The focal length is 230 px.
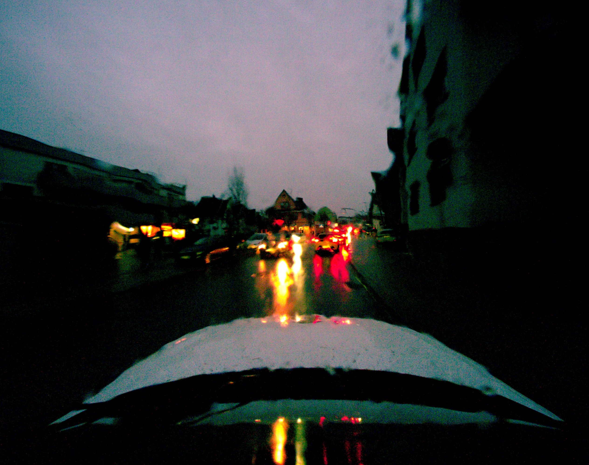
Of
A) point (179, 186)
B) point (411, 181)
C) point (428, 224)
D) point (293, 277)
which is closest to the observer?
point (293, 277)

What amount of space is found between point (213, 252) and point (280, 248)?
4.54 meters

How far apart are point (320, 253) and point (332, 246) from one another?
92cm

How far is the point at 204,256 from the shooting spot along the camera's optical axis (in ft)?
38.6

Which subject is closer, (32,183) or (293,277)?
(293,277)

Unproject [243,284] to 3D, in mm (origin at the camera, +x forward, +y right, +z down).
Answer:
(6960, -1564, 1574)

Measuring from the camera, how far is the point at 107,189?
84.8ft

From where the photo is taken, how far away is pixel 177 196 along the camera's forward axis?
39606mm

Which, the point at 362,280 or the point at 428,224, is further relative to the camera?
the point at 428,224

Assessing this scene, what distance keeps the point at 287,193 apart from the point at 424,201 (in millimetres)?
53530

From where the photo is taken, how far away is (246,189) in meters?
17.3

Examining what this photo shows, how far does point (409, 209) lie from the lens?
12.3 meters

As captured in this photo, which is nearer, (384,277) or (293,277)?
(384,277)

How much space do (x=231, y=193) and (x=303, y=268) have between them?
10330 millimetres

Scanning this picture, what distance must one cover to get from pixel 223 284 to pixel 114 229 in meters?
8.17

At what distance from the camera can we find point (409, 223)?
40.9 ft

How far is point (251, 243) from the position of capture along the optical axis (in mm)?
19325

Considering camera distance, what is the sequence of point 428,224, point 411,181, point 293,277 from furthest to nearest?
point 411,181 → point 428,224 → point 293,277

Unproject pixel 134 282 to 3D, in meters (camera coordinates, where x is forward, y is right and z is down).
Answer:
(7.77, -5.40, 1.65)

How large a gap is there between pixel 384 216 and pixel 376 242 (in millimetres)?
12112

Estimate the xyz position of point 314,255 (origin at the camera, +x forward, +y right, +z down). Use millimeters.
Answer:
(15710, 1390, 1541)

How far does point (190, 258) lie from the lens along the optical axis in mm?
11594

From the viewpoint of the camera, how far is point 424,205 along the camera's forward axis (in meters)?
8.84
